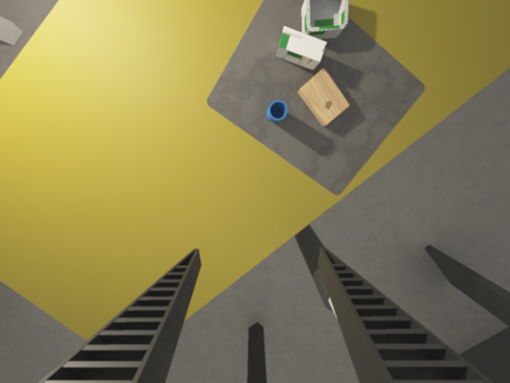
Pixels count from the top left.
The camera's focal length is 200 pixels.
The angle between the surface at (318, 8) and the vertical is 90°.
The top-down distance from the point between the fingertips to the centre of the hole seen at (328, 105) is 21 cm.
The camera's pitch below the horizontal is 75°.
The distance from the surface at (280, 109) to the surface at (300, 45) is 12 cm.
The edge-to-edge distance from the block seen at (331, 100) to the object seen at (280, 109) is 5 cm.
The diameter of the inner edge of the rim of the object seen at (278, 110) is 3 cm.
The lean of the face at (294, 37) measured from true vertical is 90°.
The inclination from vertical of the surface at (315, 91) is 90°.
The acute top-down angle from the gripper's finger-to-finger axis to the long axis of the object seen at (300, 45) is 18°.
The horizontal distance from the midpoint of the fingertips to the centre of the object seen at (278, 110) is 13 cm.
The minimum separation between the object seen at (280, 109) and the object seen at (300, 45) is 9 cm.
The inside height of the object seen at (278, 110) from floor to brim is 5 cm.
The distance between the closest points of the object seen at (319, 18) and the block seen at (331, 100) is 6 cm.
